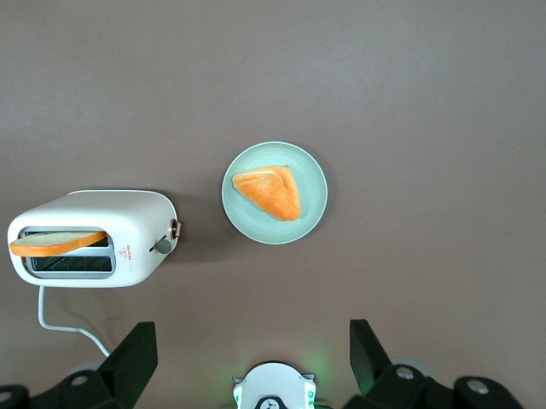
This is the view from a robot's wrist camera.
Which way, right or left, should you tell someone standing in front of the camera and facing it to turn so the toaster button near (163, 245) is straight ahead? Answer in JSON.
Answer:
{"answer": "right"}
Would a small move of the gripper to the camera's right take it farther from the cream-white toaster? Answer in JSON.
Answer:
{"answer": "yes"}
